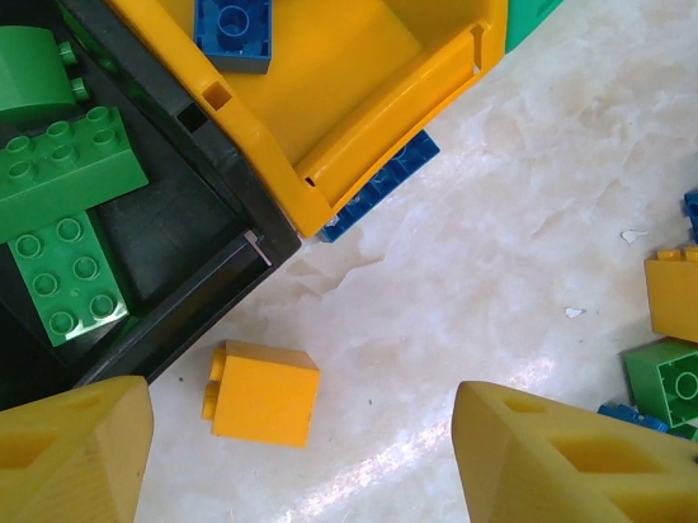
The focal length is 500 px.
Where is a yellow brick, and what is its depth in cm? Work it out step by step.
Position in the image: (265, 391)
Edges: (207, 385), (314, 403)
Apparent size = √((314 − 207)² + (403 − 385)²) = 109 px
Real size ≈ 4.6 cm
Depth = focal length × real size ÷ apparent size = 500 × 4.6 ÷ 109 = 21.1 cm
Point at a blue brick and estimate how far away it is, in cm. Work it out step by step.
Position in the image: (381, 183)
Edges: (324, 241), (432, 139)
Apparent size = √((432 − 324)² + (241 − 139)²) = 149 px
Real size ≈ 6.6 cm
Depth = focal length × real size ÷ apparent size = 500 × 6.6 ÷ 149 = 22.1 cm
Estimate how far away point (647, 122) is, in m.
0.263
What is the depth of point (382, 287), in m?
0.238
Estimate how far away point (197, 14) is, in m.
0.203
